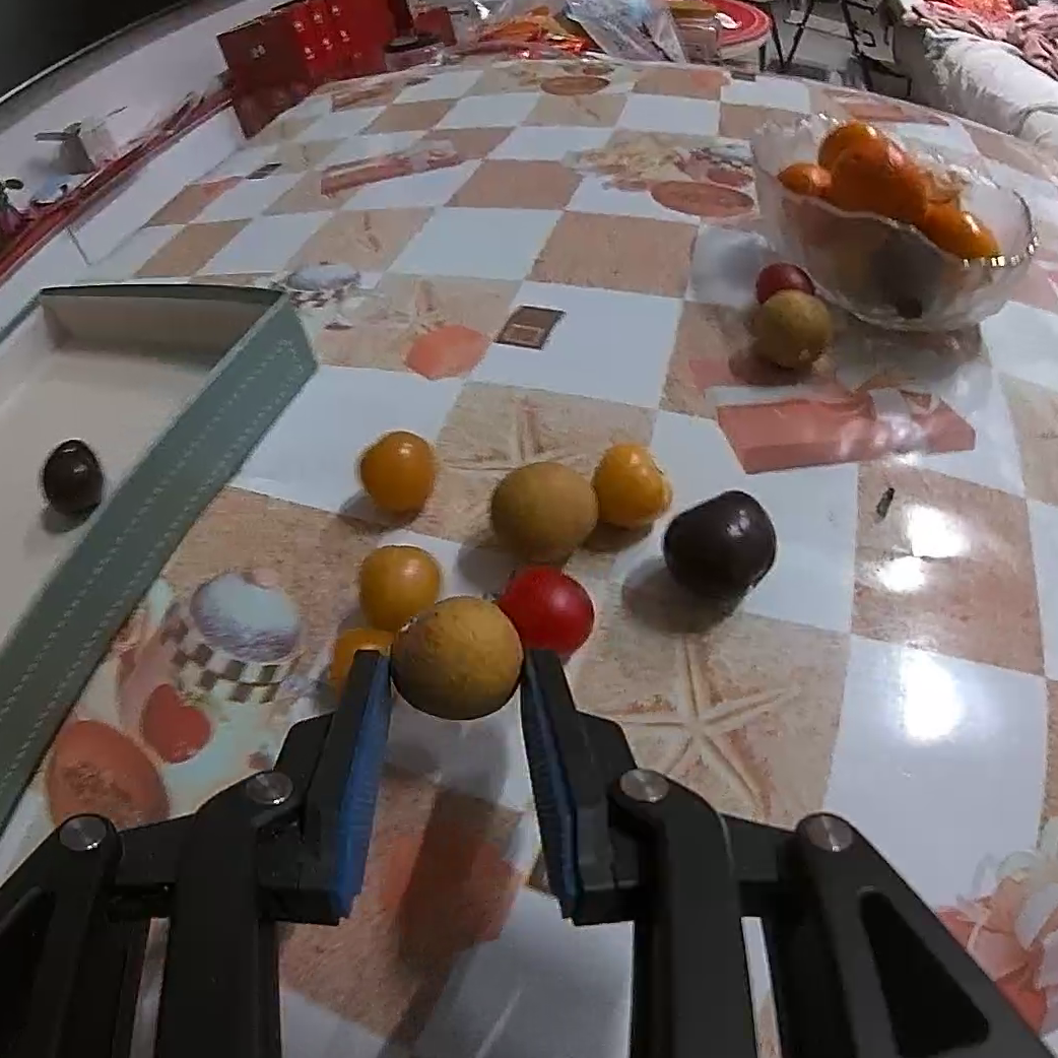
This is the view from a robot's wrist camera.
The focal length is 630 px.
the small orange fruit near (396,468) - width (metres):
0.02
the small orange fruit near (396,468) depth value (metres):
0.17
